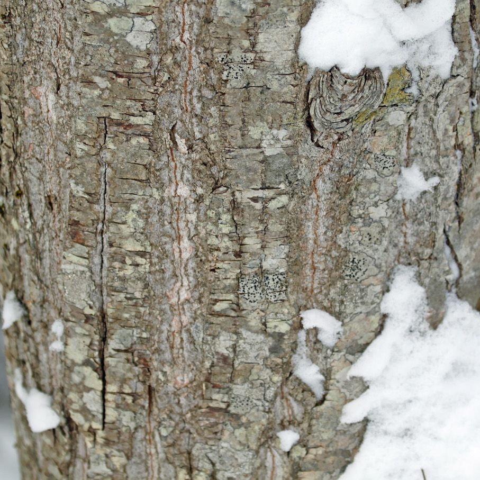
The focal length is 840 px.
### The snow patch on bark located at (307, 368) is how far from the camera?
573 mm

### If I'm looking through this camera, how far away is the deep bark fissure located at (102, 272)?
560 mm

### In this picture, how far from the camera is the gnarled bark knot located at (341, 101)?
518 mm

